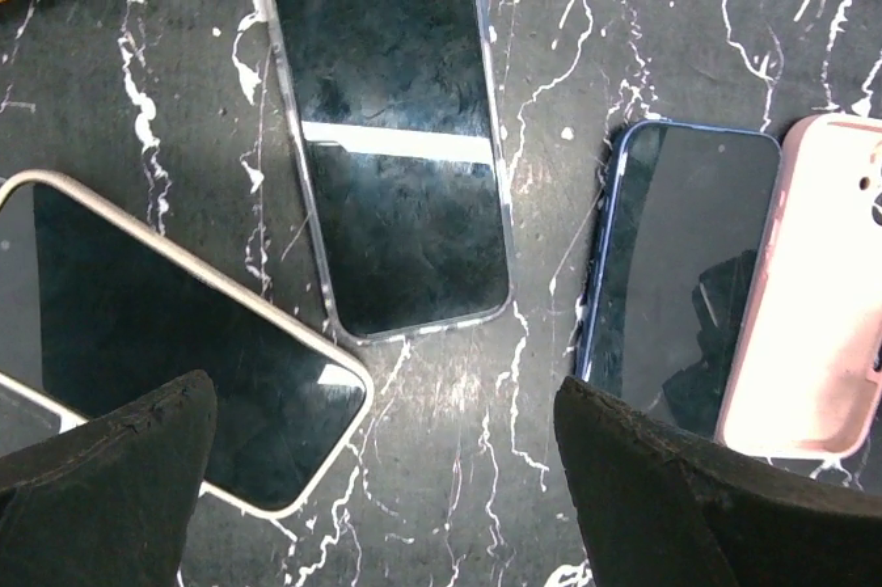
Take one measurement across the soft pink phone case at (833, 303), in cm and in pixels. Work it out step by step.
Physical size ≈ 15.4 cm
Opposite edges: (797, 457), (877, 119)
Size in the image = sqrt((877 - 797)^2 + (457 - 119)^2) = 347 px
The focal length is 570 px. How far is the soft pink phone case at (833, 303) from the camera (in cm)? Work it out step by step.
Distance = focal length * physical size / size in the image = 570 * 15.4 / 347 = 25.3 cm
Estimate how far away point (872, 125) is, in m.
0.233
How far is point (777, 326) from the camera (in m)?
0.254
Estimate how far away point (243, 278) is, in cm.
21.8
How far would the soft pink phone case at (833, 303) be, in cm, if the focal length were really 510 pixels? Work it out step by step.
Distance = focal length * physical size / size in the image = 510 * 15.4 / 347 = 22.6 cm
